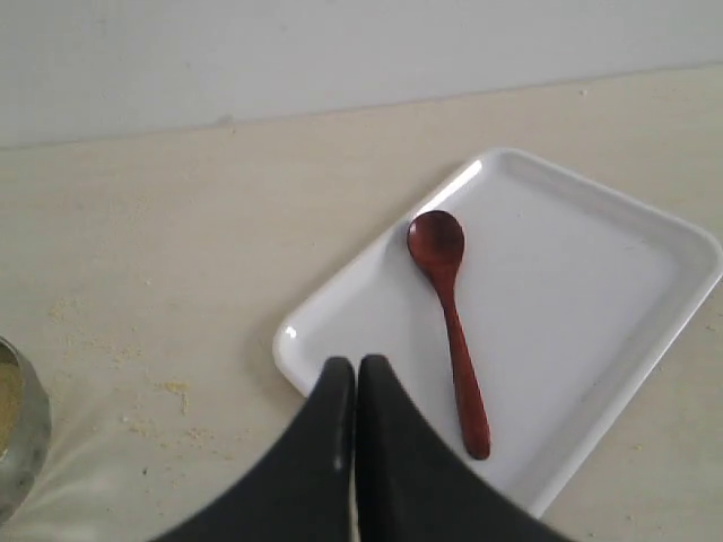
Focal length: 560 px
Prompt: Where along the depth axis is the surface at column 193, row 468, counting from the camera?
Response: 34.4 cm.

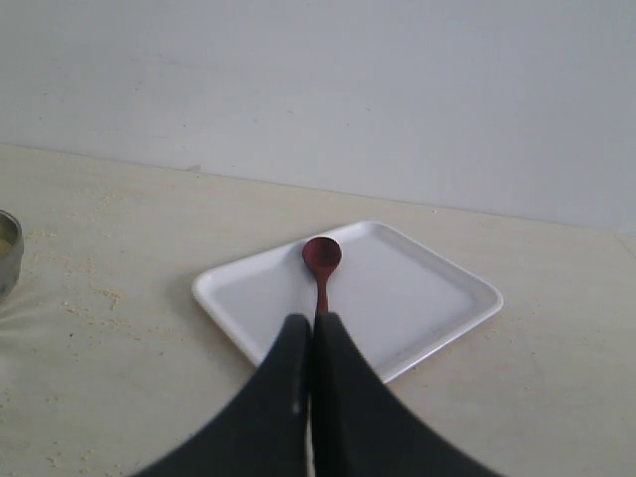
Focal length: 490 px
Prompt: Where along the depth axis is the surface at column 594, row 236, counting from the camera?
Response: 67.5 cm.

